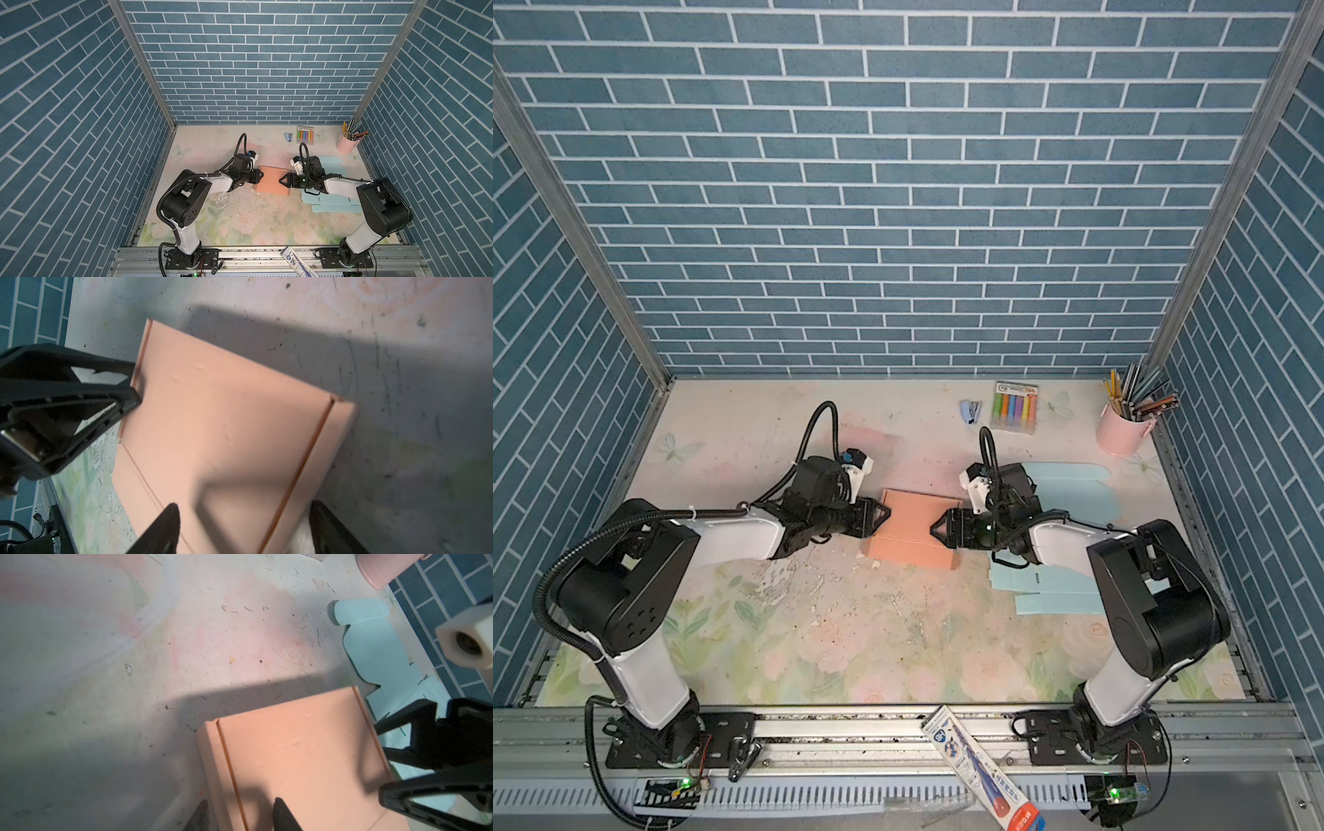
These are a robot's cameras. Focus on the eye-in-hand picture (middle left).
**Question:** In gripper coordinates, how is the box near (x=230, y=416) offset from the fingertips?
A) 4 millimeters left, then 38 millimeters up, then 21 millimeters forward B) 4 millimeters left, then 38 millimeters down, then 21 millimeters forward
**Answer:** A) 4 millimeters left, then 38 millimeters up, then 21 millimeters forward

